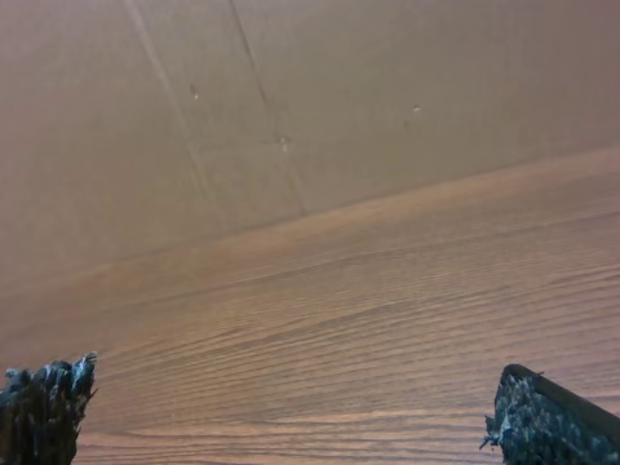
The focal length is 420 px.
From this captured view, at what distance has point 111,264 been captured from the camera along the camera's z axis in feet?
2.476

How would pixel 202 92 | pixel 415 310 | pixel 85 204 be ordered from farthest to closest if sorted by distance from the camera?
pixel 85 204, pixel 202 92, pixel 415 310

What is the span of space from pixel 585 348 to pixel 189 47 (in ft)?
1.858

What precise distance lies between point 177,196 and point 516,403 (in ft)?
2.160

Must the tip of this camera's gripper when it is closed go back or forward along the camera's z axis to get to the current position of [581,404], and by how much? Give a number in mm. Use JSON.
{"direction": "back", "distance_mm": 21}

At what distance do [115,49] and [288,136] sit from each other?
0.279 metres

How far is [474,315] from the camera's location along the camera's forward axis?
35.6 cm

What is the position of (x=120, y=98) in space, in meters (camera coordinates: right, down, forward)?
(-0.288, -0.203, 0.623)

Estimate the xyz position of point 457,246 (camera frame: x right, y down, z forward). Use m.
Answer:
(0.158, 0.014, 0.453)

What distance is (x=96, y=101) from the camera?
631mm

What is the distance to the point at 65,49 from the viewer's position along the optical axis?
0.601 metres

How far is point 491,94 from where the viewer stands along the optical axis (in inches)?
21.37

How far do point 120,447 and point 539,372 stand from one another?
0.335 m

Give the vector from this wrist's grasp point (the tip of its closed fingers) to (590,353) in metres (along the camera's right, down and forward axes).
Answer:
(0.196, 0.048, 0.197)

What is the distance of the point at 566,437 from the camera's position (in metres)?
0.073

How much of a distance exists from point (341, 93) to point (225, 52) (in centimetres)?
17.0

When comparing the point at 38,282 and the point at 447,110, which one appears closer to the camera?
the point at 447,110

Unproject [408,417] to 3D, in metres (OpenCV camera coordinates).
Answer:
(0.068, 0.128, 0.291)

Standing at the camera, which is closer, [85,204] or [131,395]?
[131,395]

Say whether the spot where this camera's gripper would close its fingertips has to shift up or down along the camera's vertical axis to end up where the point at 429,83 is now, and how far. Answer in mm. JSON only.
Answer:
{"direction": "up", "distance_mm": 228}

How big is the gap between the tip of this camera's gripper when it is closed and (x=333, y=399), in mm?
250

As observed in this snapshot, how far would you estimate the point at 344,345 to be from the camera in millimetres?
376

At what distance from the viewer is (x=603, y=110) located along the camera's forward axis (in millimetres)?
531

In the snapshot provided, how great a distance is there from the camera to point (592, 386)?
270 mm

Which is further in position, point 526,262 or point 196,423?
point 526,262

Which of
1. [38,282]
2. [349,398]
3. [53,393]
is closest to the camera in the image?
[53,393]

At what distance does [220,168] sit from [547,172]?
0.453 metres
